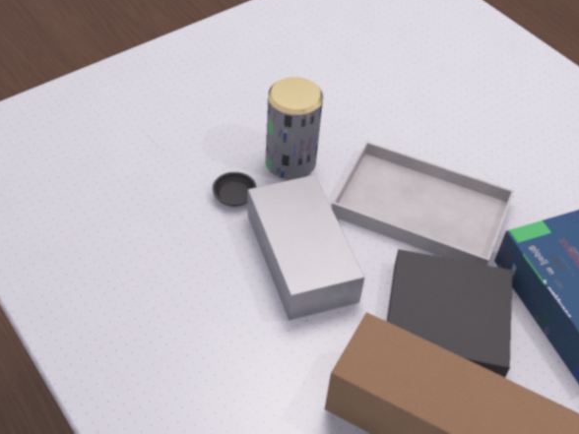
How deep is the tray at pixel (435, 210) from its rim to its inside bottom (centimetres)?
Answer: 2.1
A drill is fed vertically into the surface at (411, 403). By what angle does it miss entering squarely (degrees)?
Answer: 0
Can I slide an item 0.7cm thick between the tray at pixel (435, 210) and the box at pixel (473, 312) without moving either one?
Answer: yes
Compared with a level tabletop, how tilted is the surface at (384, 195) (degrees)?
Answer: 0
